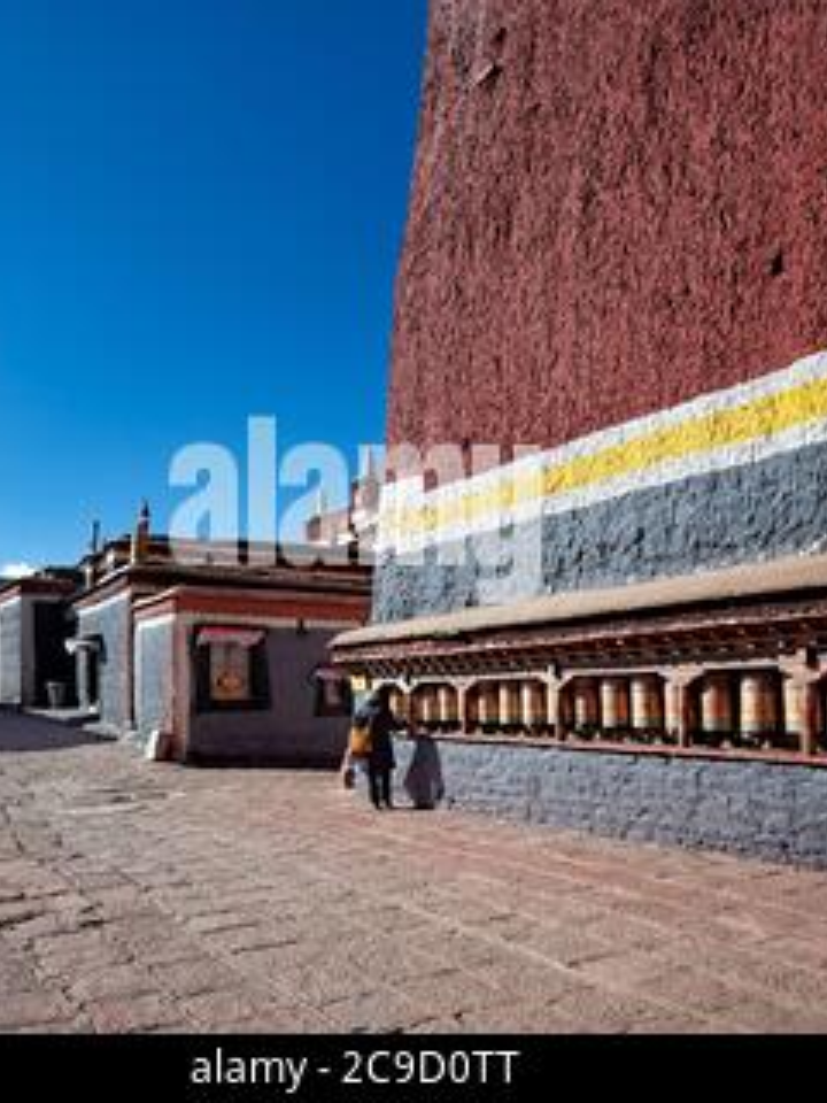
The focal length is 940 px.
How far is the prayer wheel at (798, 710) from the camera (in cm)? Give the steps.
Edge pixels: (794, 678), (794, 736)
Real size: about 38.4 cm
Size in pixels = 736 - 678 = 58 px
Distance from the camera = focal length * real size / size in pixels = 940 * 38.4 / 58 = 622.3 cm
